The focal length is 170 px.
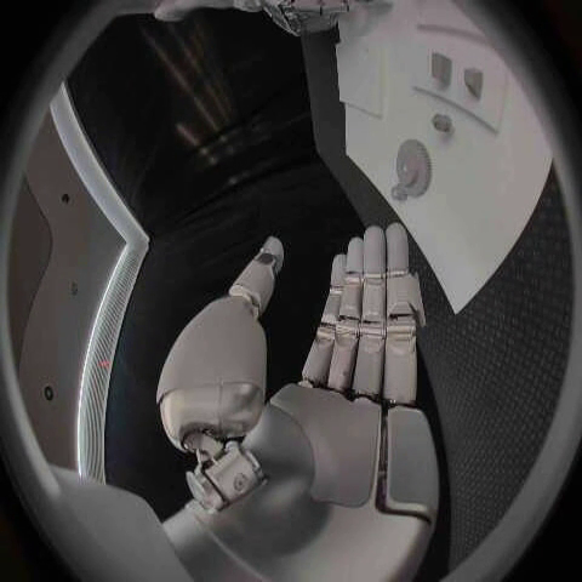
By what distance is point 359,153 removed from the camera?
30.0 cm

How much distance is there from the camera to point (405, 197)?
0.20m

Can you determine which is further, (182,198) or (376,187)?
(182,198)

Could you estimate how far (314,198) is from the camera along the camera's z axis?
1.17 metres

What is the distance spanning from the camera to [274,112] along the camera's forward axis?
100.0 centimetres

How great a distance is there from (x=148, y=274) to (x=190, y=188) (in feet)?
2.44

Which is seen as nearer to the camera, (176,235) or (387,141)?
(387,141)

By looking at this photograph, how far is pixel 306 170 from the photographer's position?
136.5 cm

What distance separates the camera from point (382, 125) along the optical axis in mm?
191

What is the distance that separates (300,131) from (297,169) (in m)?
0.29

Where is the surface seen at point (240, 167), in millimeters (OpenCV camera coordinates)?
(-464, -869, 1268)

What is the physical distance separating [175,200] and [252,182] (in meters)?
0.79

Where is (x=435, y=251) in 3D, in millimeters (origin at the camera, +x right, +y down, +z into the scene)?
(187, -42, 169)

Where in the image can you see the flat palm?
(364,352)

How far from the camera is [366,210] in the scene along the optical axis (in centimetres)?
35.7

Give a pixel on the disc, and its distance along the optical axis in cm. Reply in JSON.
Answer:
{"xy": [411, 165], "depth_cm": 15.1}

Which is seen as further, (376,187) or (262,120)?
(262,120)

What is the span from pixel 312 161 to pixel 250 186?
59.4 centimetres

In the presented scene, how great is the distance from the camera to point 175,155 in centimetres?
103.3
